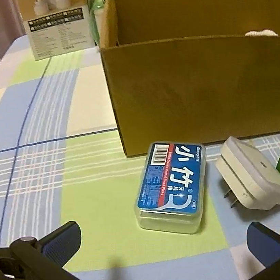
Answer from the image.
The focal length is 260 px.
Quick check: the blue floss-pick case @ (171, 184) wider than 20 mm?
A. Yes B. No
A
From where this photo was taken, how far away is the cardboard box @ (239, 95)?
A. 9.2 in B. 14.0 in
A
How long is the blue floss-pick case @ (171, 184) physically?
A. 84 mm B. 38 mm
A
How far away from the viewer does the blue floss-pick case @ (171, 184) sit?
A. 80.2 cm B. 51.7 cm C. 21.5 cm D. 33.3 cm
C
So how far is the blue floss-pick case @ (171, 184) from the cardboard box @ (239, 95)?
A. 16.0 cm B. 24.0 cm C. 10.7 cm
C
